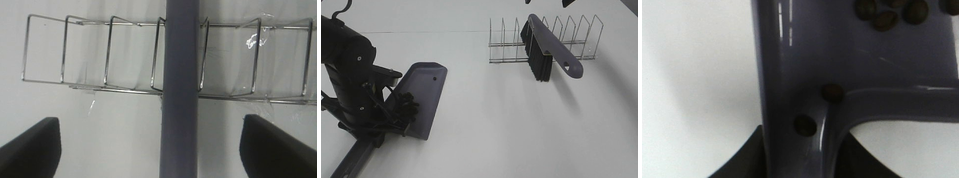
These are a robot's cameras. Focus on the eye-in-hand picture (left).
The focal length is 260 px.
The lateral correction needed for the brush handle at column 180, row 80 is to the right.
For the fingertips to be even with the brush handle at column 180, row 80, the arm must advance 10.4 centimeters.
